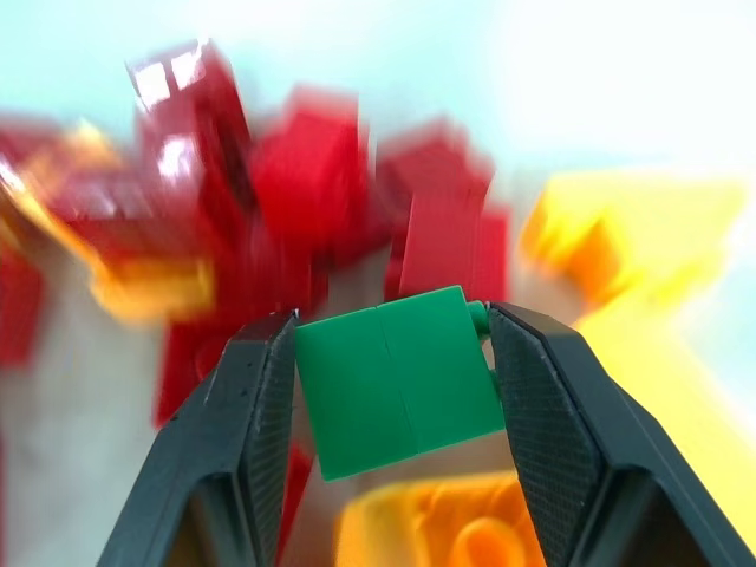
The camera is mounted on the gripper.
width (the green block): 3.9cm
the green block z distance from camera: 9.6cm
